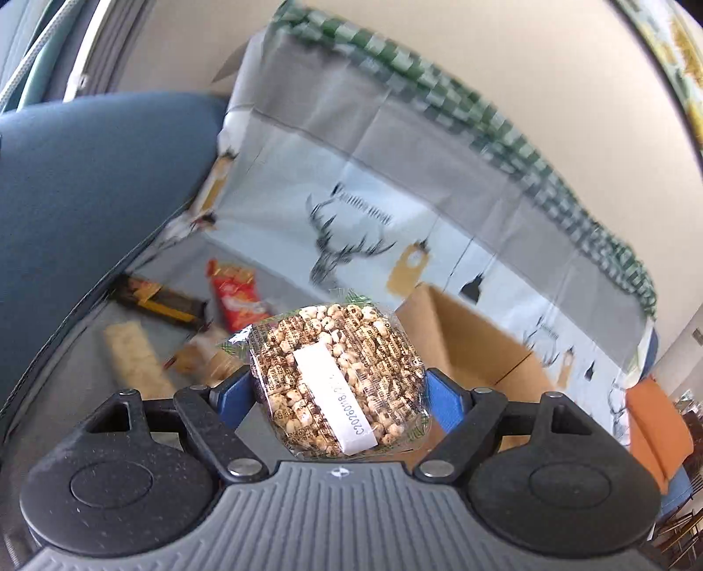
Query: Is pixel (254, 278) set back farther from the camera than pixel (493, 138)? (yes/no)
Result: no
Query: need distance pixel (430, 240) to pixel (582, 81)
Result: 75.5 cm
Query: If I'm looking through this camera, how far away is the cardboard box at pixel (474, 346)?
Result: 52.0 cm
Query: Is the camera more than 27 cm away from pixel (430, 240)? (yes/no)
Result: yes
Query: Relative to pixel (530, 360), how far back does pixel (582, 81) sit?
Result: 9.7 cm
